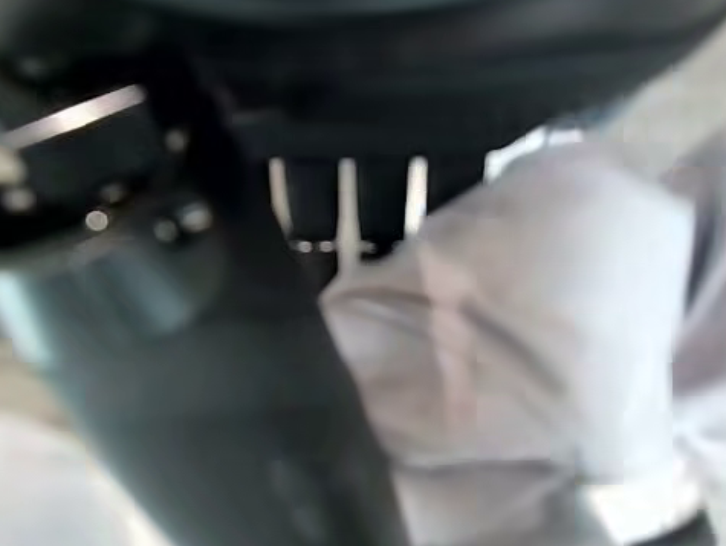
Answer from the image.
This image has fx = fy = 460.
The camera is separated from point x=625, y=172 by 0.069 meters.
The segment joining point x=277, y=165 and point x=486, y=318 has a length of 0.048 meters.
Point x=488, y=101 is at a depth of 0.062 meters.
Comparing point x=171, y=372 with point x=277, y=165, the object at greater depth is point x=277, y=165.
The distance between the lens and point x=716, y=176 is 0.077 meters.
